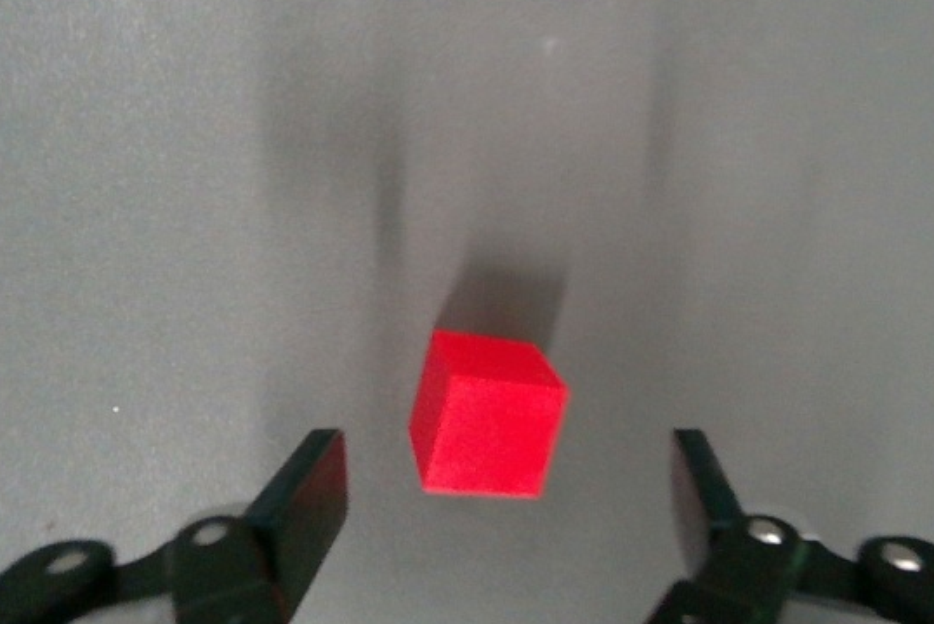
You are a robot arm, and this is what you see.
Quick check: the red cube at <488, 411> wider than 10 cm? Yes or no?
no
